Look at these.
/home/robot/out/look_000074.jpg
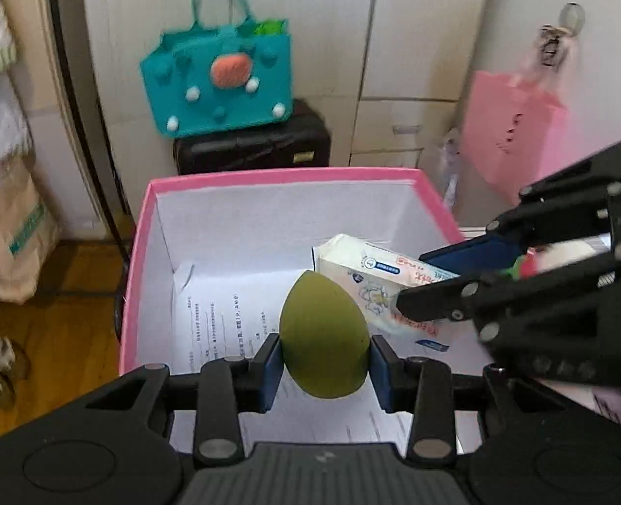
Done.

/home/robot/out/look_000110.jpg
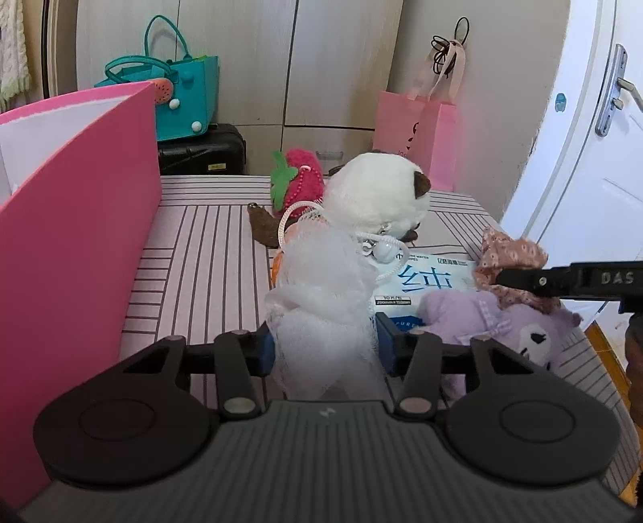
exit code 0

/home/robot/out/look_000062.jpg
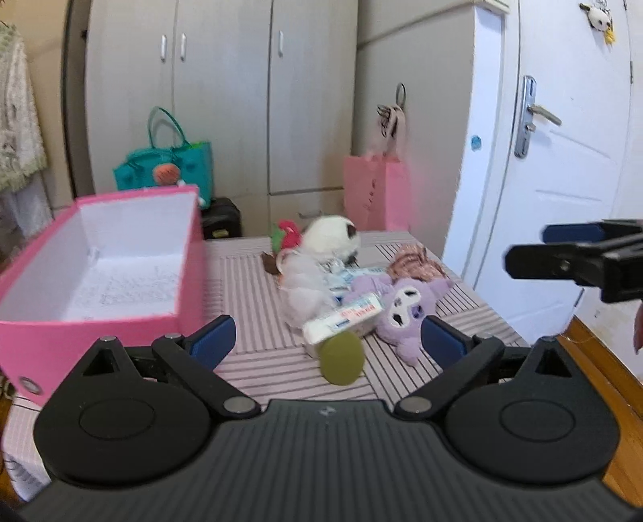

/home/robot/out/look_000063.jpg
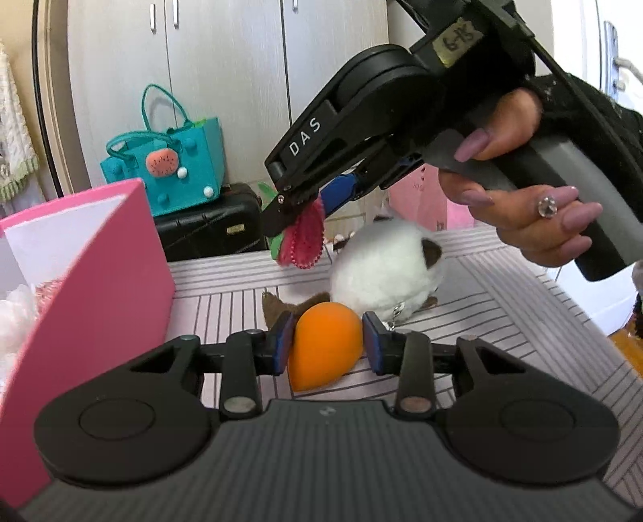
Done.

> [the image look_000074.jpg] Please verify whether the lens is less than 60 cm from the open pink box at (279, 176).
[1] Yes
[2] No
1
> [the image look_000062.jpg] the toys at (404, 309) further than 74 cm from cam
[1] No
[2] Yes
1
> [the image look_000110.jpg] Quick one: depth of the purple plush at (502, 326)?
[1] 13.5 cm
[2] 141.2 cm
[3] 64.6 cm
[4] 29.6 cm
1
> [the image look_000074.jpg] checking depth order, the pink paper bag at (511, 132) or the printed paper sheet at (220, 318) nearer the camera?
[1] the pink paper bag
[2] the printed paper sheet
2
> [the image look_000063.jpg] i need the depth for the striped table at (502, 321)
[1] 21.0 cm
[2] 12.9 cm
1
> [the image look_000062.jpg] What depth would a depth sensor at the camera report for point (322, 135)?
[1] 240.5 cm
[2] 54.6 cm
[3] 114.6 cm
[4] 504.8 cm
3
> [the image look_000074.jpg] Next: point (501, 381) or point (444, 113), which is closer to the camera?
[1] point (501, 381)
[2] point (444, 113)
1
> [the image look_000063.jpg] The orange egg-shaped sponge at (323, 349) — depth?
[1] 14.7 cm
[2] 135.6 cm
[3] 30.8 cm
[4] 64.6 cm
1
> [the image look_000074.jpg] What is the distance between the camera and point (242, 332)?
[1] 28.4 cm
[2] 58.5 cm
1
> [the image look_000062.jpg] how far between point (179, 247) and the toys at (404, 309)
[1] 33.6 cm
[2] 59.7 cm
1
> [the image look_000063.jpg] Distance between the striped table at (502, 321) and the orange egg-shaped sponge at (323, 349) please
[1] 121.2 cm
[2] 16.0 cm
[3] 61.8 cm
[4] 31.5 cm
2
